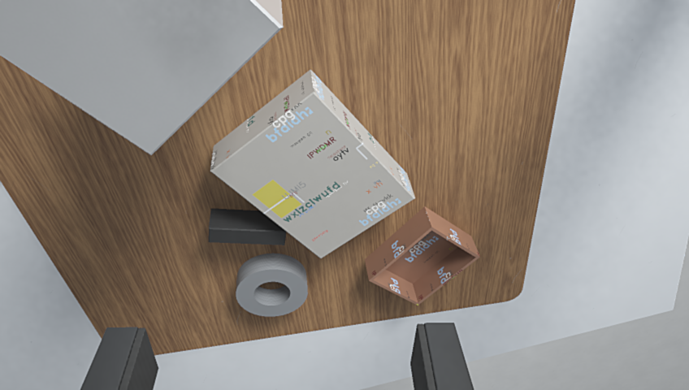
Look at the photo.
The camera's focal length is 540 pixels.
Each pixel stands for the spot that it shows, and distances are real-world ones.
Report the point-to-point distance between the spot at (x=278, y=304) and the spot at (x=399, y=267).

4.5 in

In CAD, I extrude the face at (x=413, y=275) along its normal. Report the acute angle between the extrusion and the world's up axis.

1 deg

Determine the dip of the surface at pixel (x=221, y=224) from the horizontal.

88 deg

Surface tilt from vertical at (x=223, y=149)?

0 deg

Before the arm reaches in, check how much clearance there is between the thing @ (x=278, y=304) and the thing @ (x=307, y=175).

1.4 in

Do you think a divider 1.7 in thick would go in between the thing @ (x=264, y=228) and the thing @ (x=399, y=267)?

yes

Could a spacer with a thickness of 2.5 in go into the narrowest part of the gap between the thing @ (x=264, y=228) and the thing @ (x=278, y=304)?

no

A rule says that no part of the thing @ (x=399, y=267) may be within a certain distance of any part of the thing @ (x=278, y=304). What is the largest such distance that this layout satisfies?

2.1 in

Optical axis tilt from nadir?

40 deg

